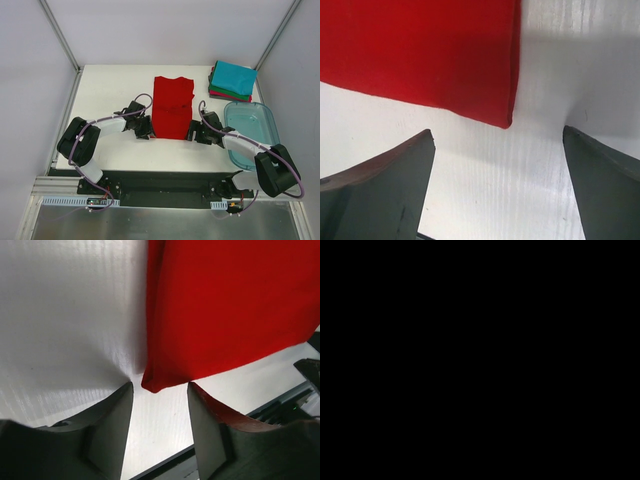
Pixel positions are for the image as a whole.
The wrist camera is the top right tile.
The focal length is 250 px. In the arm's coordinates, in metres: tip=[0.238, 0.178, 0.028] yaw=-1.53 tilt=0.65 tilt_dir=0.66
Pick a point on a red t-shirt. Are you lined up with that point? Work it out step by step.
Red t-shirt: pixel (411, 18)
Going straight down, the gripper lands at: (508, 123)
Offset right in the image: about -0.067 m
Offset up in the image: about 0.065 m
Image right, in the arm's axes = (cos(yaw), sin(yaw)) = (cos(-1.53), sin(-1.53)) = (0.041, -0.999)
Image up, in the arm's axes = (-sin(yaw), cos(yaw)) = (0.999, 0.041)
Move = offset right * image right + offset up * image up = -0.067 * (0.041, -0.999) + 0.065 * (0.999, 0.041) = (0.062, 0.070) m
New position = tip + move = (0.238, 0.178) + (0.062, 0.070) = (0.300, 0.248) m
Length of the move = sqrt(0.062^2 + 0.070^2) = 0.094 m
Lined up (within 0.02 m)? 0.094 >= 0.02, so no
